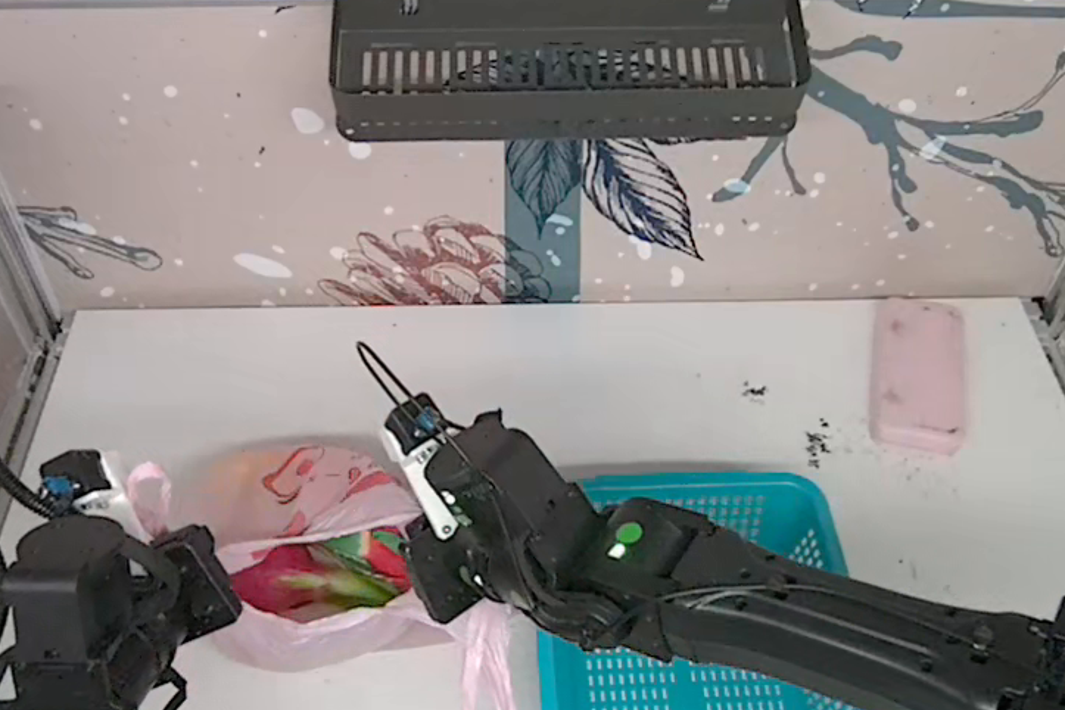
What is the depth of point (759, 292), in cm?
127.4
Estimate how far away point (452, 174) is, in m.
1.168
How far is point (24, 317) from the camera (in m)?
1.250
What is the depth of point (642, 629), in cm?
59.7
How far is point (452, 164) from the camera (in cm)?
115.5
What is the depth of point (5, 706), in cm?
58.6
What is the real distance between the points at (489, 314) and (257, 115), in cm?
35.0
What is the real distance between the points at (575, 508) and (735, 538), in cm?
10.0
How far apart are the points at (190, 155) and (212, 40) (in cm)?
14.0
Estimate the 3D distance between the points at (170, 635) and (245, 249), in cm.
66.5
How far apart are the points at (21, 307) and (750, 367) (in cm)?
83.9
